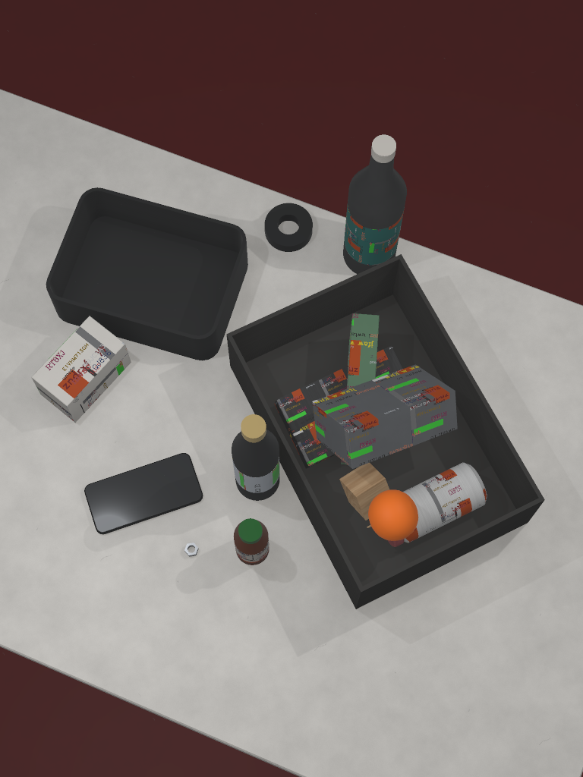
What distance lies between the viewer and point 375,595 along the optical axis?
1635 millimetres

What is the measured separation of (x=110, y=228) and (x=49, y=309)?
0.497 feet

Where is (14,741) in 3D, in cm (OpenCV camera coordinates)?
(-52.3, 66.7, 240.2)

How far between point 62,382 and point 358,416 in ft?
1.334

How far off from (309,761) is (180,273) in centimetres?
69.7

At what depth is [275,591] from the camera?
5.493 feet

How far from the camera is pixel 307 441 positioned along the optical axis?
5.567 feet

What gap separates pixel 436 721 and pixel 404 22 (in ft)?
6.047

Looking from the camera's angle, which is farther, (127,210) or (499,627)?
(127,210)

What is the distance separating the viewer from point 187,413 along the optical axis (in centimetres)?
175.7

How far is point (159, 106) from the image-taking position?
2.871m

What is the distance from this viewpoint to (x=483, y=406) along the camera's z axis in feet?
5.396

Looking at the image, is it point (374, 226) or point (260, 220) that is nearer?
point (374, 226)

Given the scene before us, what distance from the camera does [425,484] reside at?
65.62 inches

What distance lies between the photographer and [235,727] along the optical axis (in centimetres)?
161.5

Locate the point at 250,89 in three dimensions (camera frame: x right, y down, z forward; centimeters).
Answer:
(-9.2, -67.7, 288.7)

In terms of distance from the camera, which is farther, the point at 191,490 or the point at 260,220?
the point at 260,220
